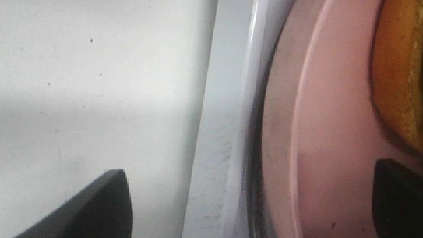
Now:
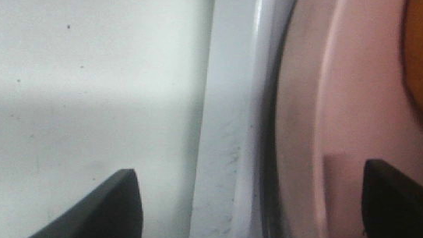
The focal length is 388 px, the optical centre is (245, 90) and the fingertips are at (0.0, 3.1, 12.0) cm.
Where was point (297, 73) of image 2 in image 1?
[280, 90]
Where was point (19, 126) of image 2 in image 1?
[47, 122]
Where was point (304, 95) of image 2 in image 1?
[285, 107]
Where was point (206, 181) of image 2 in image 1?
[201, 175]
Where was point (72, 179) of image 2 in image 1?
[87, 170]
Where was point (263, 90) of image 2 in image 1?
[253, 101]
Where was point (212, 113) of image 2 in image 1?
[208, 118]
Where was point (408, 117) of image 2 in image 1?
[374, 129]
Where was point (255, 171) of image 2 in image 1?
[244, 167]
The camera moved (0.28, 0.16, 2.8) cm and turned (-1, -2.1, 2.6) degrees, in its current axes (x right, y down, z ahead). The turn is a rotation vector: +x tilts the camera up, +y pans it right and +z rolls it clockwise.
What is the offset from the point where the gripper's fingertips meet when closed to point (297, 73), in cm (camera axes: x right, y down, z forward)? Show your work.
Match in image 1: (280, 90)
Lens distortion: small
With the camera's turn undone = (280, 90) rotated by (1, 2.1, -2.6) degrees = (294, 81)
Parallax in y = 81 − 73 = 8 px, too small to triangulate
Estimated depth ≈ 10.6 cm
Right of the camera = (x − centre x) × depth ÷ focal length = (297 − 245) × 10.6 ÷ 388 = 1.4 cm
Down from the camera = (y − centre y) × depth ÷ focal length = (73 − 90) × 10.6 ÷ 388 = -0.5 cm
From the fingertips = (right, down, depth) − fingertips = (1.4, -0.5, 10.6) − (0.0, 3.1, 12.0) = (1.4, -3.6, -1.4) cm
Between the fingers? no
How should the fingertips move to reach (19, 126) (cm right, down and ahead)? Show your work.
Match in image 1: (47, 122)
Lens distortion: small
With the camera's turn undone = (47, 122) rotated by (1, 2.1, -2.6) degrees = (66, 123)
Parallax in x = 66 − 19 = 47 px
Pixels from centre = 66 − 245 = -179 px
Depth = (focal length × move right − pixels from centre × move ahead) ÷ parallax = (388 × 0.28 − (-179) × 2.8) ÷ 47 = (108.64 − (-501.2)) ÷ 47 = 609.84 ÷ 47 = 13.0 cm
Right of the camera = (x − centre x) × depth ÷ focal length = (19 − 245) × 13.0 ÷ 388 = -7.6 cm
Down from the camera = (y − centre y) × depth ÷ focal length = (126 − 90) × 13.0 ÷ 388 = 1.2 cm
From the fingertips = (right, down, depth) − fingertips = (-7.6, 1.2, 13.0) − (0.0, 3.1, 12.0) = (-7.6, -1.9, 1.0) cm
Between the fingers? no
